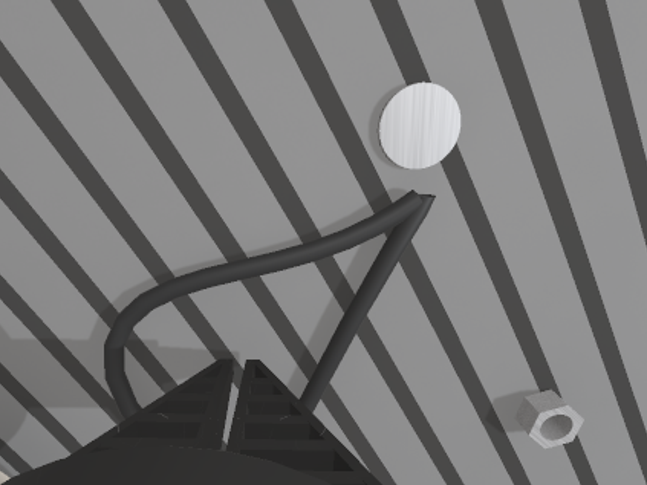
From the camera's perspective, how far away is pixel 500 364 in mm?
133

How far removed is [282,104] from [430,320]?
0.263 feet

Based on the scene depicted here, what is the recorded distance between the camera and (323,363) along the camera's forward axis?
0.393 feet

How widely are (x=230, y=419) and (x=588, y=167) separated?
0.448 feet

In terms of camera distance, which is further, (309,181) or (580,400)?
(580,400)

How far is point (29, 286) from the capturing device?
0.107 m

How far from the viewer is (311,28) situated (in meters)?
0.099

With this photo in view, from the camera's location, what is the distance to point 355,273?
0.118 m

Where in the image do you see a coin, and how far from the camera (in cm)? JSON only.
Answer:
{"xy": [419, 126], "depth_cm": 10.7}

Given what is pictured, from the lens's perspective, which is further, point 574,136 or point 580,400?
point 580,400

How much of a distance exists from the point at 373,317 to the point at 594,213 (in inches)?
2.80

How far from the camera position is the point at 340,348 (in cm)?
11.8

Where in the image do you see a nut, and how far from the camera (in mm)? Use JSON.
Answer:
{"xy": [555, 426], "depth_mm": 138}

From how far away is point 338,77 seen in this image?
4.05 inches

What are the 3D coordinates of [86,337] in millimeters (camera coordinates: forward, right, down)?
(113, -77, 31)

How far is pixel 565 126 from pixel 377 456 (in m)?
0.123

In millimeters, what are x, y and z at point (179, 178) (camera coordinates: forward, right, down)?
(104, -41, -18)

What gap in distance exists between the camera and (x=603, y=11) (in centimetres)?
10.7
